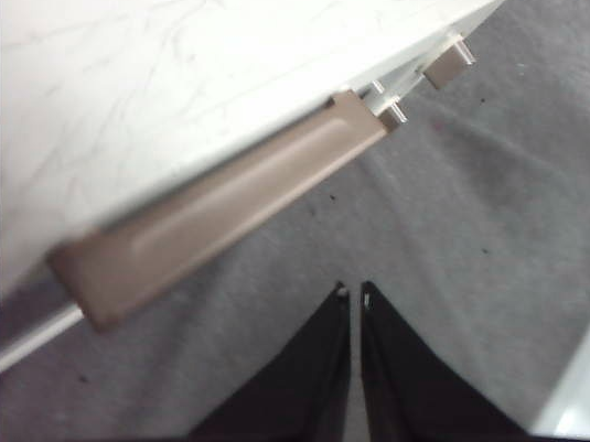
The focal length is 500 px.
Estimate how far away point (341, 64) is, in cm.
21.0
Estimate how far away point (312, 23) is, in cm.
21.1
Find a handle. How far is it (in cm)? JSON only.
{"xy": [216, 211], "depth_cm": 17.2}
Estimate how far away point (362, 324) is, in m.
0.101
